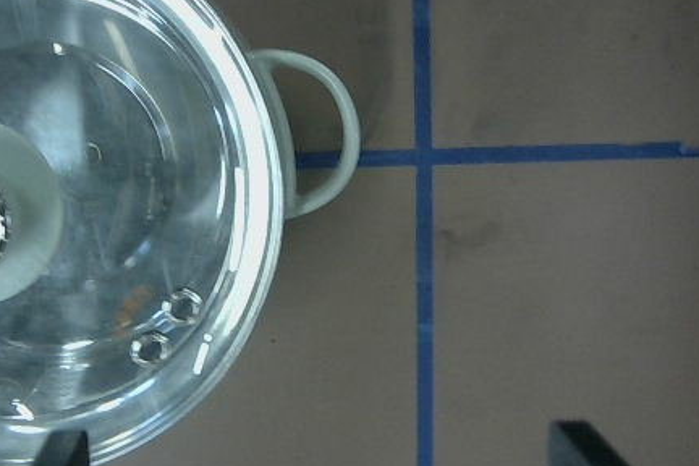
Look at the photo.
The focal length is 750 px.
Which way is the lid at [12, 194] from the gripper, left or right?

left

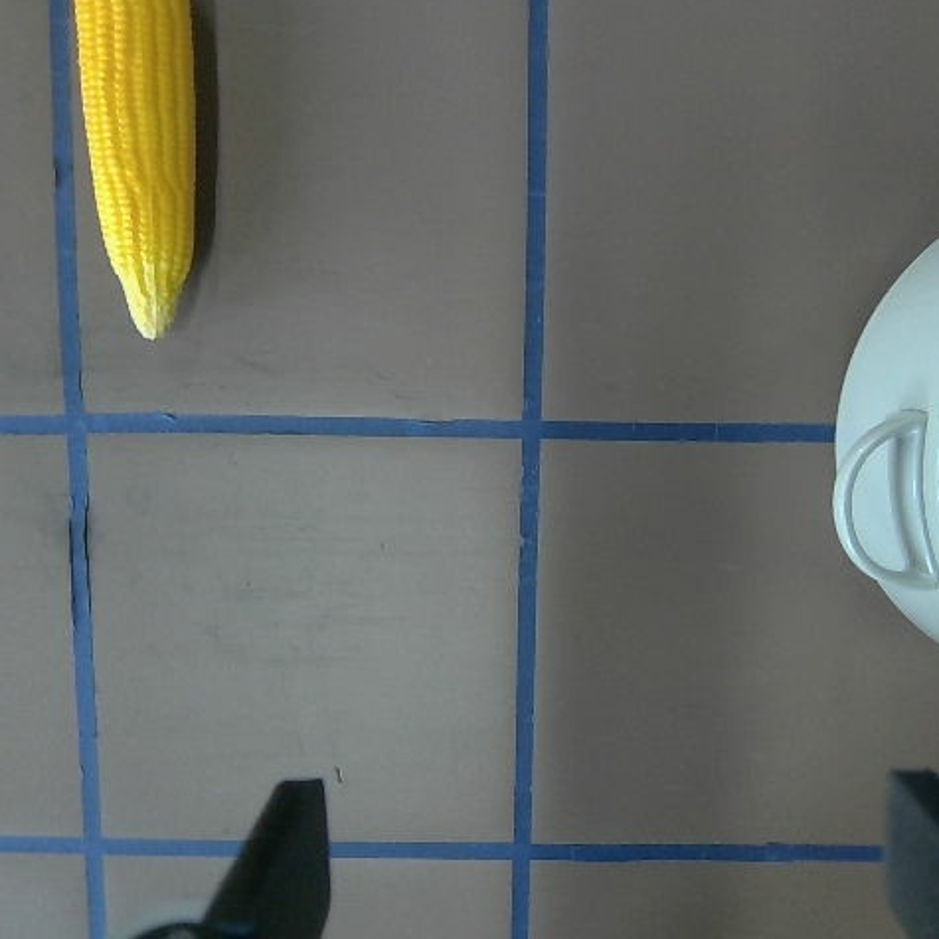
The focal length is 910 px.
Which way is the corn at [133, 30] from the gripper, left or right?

left

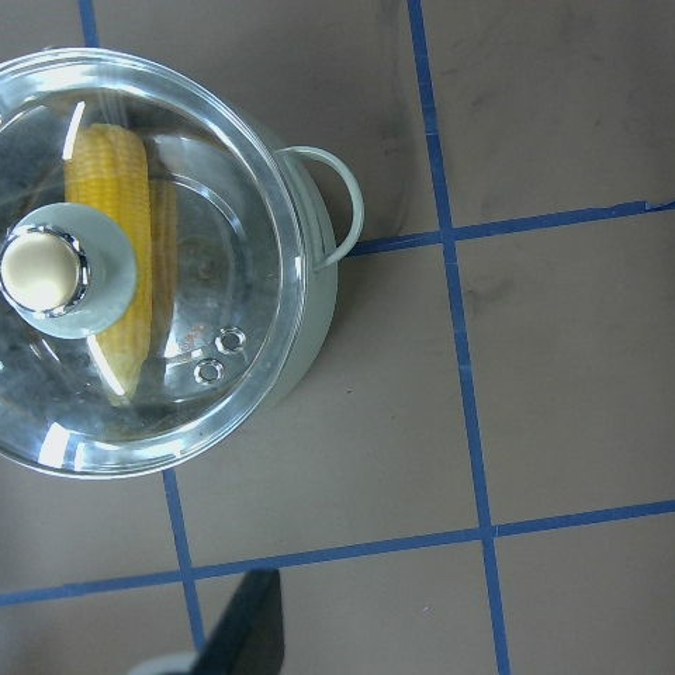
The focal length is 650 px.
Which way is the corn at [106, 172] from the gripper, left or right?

left

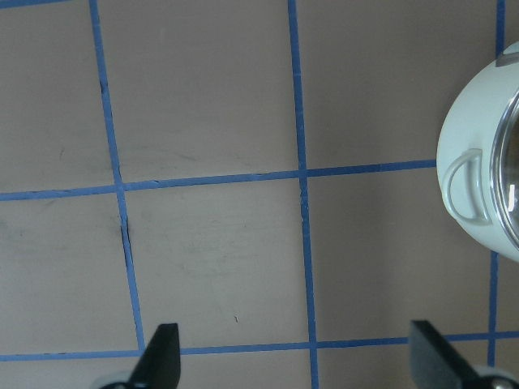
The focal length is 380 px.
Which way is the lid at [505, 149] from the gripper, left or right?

right

